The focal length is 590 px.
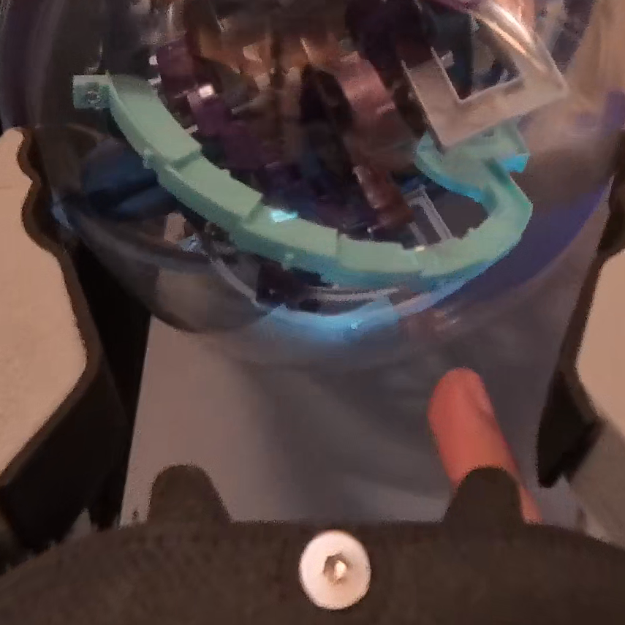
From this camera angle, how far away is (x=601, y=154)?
0.386ft

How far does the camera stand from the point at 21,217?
0.318 ft

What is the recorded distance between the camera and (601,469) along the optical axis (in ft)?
0.23

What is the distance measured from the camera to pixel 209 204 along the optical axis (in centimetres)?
10.8

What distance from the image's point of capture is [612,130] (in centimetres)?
11.7

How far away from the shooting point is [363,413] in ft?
0.81

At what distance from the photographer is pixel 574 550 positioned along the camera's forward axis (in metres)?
0.06

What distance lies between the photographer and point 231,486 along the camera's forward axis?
9.77 inches
